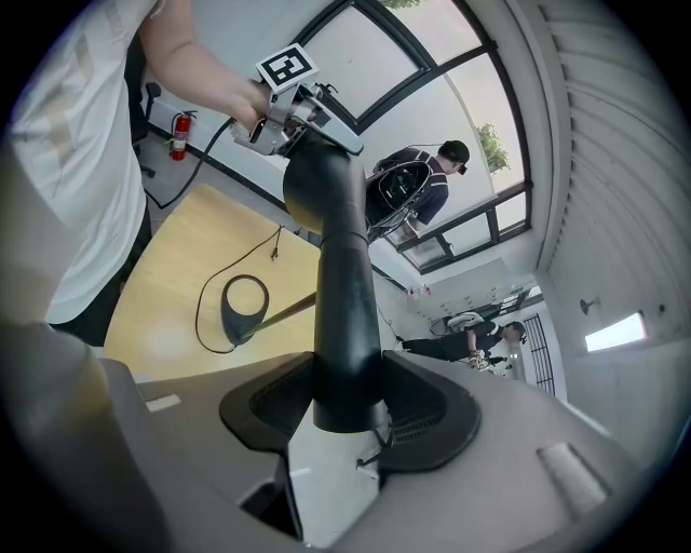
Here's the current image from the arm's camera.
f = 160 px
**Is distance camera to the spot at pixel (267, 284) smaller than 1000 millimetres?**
yes

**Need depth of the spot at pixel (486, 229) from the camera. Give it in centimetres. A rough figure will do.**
~201 centimetres

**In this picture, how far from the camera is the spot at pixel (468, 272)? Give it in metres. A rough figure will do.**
~2.37 metres

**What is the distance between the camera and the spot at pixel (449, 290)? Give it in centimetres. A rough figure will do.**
~251 centimetres

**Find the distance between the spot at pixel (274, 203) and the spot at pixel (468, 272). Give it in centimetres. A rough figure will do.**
~301 centimetres

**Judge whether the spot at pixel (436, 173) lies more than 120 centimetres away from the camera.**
no

